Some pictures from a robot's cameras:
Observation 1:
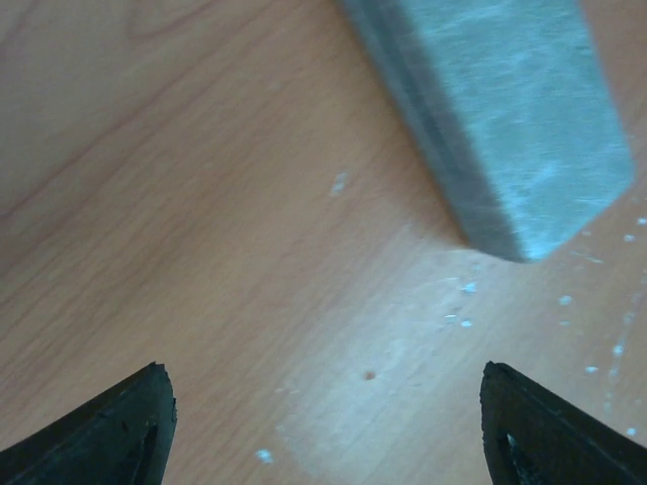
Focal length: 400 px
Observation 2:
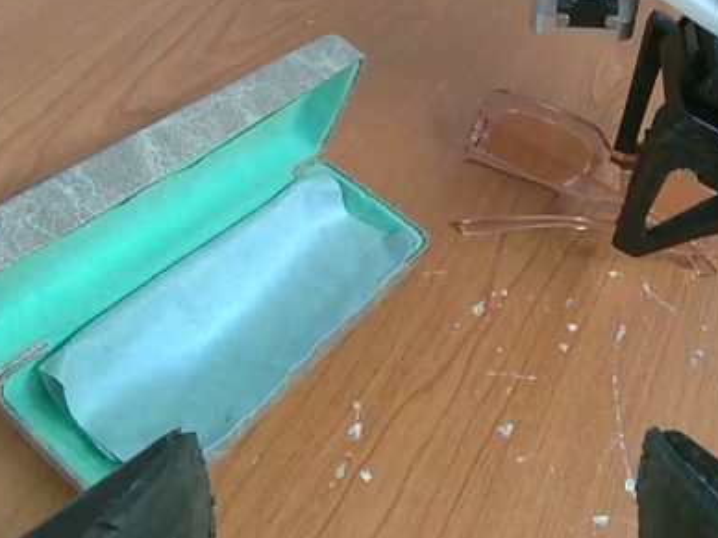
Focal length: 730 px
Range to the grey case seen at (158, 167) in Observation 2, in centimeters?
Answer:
21.7 cm
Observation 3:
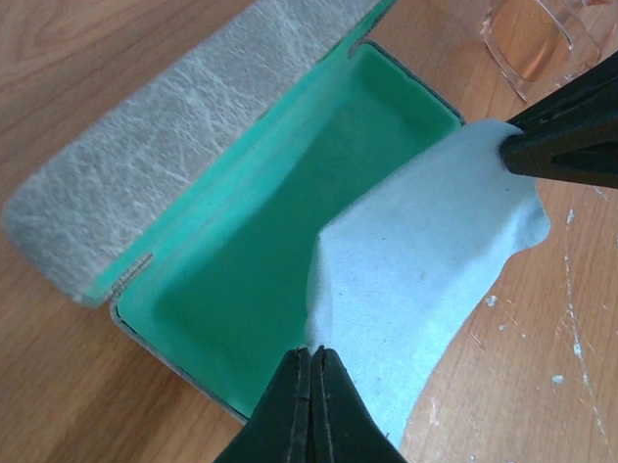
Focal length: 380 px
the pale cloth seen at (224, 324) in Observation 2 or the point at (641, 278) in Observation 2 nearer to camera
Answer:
the pale cloth seen at (224, 324) in Observation 2
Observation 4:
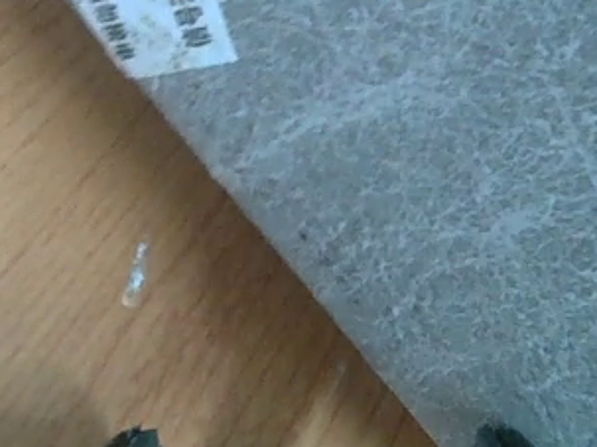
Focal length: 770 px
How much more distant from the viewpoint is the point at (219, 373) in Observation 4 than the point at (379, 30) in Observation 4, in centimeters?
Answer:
3.2 cm
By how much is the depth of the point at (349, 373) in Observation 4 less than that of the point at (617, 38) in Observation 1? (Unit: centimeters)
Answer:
6.7 cm
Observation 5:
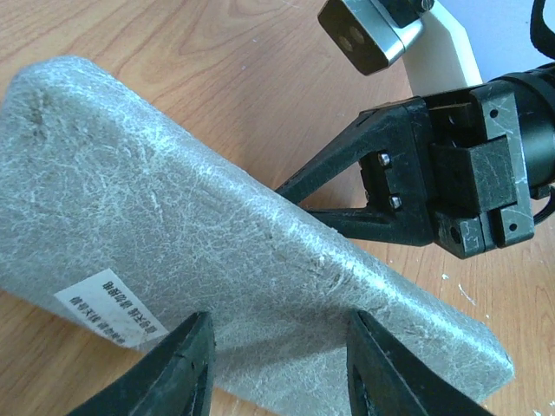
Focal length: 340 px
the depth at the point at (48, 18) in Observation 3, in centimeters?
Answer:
14.9 cm
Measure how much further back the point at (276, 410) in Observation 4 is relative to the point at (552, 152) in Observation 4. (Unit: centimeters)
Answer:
3.7 cm
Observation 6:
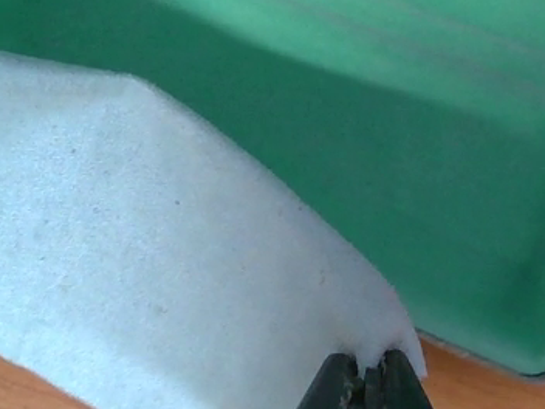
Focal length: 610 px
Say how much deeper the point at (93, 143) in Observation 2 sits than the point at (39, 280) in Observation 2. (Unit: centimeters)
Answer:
10.9 cm
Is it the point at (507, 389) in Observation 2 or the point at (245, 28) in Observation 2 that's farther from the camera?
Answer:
the point at (245, 28) in Observation 2
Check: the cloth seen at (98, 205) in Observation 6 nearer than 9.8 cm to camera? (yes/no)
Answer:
no
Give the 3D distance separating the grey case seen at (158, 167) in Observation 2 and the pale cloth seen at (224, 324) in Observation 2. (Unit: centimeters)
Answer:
7.6 cm
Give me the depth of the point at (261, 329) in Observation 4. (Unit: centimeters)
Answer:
11.8 cm
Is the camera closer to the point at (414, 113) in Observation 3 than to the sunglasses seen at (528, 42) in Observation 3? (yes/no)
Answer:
yes
